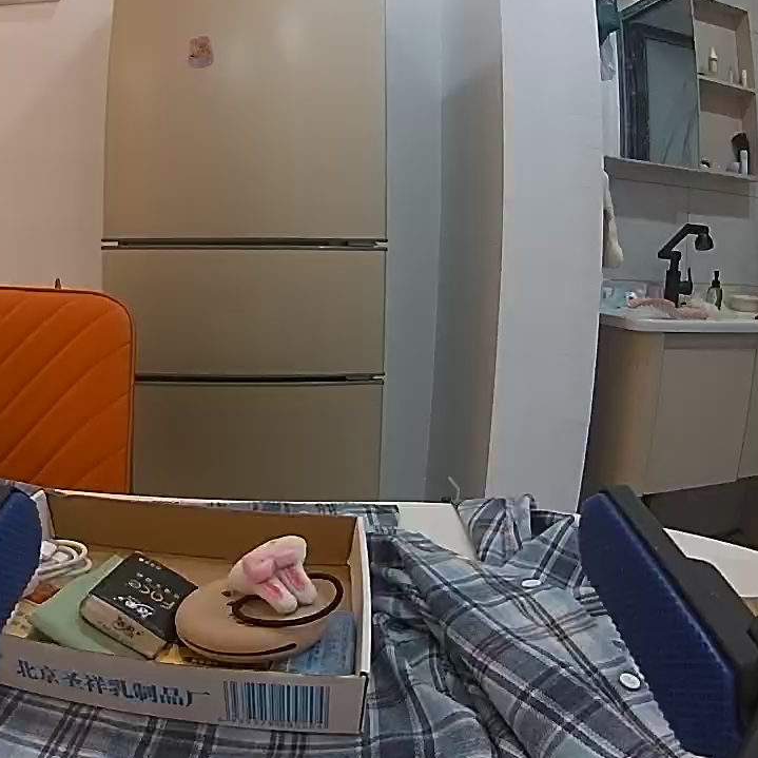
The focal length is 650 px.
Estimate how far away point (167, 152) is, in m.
1.123
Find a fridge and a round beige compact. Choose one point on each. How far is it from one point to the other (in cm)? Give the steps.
Fridge: pixel (245, 211), depth ≈ 114.1 cm
Round beige compact: pixel (227, 629), depth ≈ 29.0 cm
Offset in the image plane ≈ 33.1 cm
Depth offset = 114.1 − 29.0 = 85.1 cm
Straight-line distance = √(offset in the image plane² + depth offset²) = √(33.1² + 85.1²) = 91.3 cm
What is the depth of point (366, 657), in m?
0.268
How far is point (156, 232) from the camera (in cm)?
113.2
